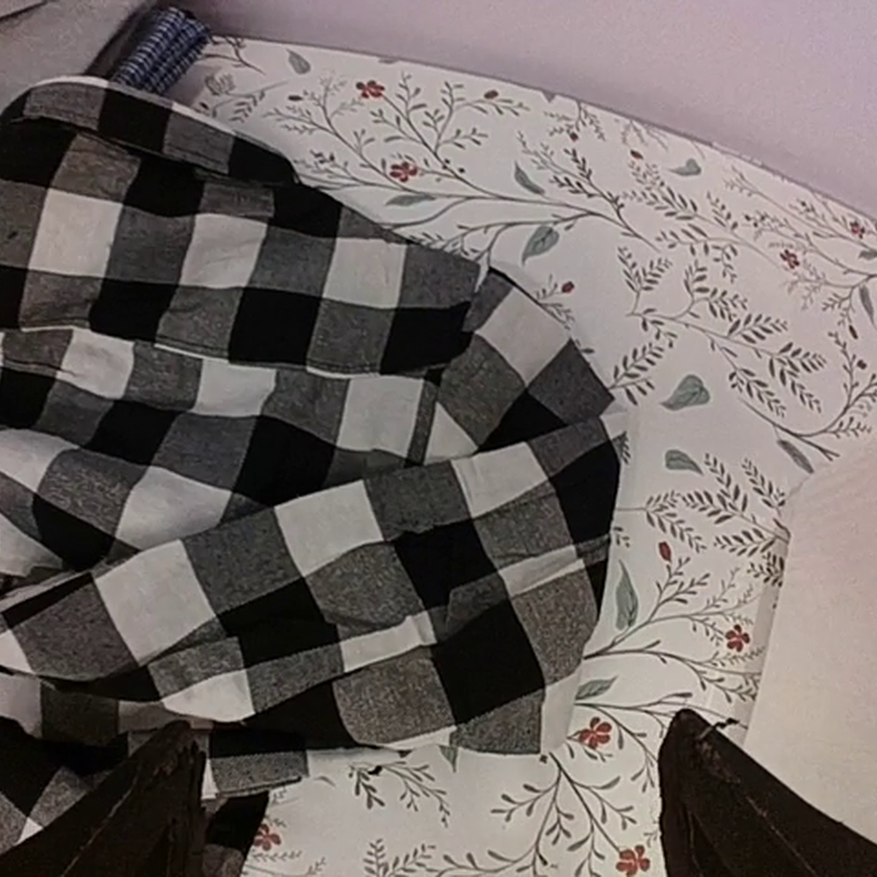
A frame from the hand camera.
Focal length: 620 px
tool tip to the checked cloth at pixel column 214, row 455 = 20 centimetres
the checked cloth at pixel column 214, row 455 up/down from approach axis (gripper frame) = 3 centimetres down
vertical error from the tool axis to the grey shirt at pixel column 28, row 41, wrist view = 18 centimetres up
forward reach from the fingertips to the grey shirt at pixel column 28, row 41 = 25 centimetres
